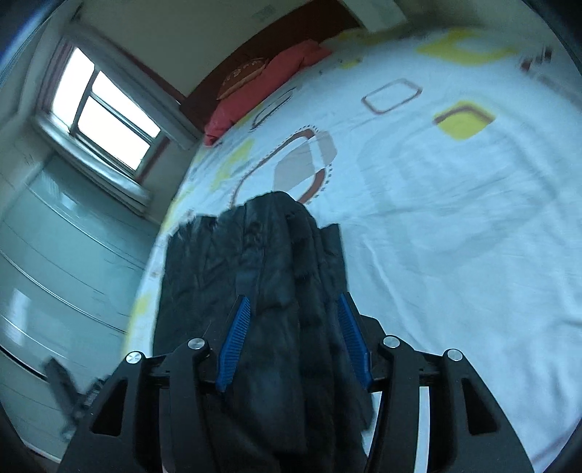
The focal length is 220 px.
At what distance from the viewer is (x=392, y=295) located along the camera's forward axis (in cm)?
16.5

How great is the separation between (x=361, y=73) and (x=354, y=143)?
307 mm

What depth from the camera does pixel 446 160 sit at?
181 millimetres

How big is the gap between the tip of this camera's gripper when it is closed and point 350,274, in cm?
8.7

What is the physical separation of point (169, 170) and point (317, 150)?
6.444ft

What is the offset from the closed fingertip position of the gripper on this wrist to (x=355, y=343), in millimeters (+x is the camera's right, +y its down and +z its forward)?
(23, 2, -50)

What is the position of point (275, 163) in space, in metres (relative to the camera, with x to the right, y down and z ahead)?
(-0.038, -0.158, 0.413)

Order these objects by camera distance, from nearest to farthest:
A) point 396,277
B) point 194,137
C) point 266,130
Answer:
1. point 396,277
2. point 266,130
3. point 194,137

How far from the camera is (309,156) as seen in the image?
0.35 metres

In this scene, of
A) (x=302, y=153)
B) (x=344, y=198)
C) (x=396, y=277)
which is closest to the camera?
(x=396, y=277)

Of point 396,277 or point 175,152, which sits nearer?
point 396,277

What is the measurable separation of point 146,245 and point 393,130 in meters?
2.52

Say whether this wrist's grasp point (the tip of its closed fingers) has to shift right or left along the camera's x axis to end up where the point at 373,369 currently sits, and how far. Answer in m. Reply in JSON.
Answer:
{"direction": "right", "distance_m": 0.025}

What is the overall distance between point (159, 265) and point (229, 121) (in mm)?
859

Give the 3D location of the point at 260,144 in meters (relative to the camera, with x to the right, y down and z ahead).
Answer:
(-0.087, -0.255, 0.527)

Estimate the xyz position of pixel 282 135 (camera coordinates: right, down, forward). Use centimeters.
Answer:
(-3.0, -24.9, 46.9)

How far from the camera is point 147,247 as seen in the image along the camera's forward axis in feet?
6.75

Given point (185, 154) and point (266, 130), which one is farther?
point (185, 154)

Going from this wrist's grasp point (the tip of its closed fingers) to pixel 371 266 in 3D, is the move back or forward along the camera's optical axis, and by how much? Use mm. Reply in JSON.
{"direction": "forward", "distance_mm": 61}

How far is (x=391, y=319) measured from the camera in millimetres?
156

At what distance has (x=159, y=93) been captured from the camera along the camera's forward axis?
120.2 centimetres

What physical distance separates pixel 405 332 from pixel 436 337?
0.082 feet

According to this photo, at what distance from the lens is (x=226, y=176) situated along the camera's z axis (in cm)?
56.8

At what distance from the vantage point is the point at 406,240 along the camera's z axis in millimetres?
179

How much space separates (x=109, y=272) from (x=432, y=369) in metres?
2.37

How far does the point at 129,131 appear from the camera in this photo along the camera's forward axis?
151.0 centimetres

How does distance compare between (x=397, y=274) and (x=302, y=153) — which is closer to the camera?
(x=397, y=274)
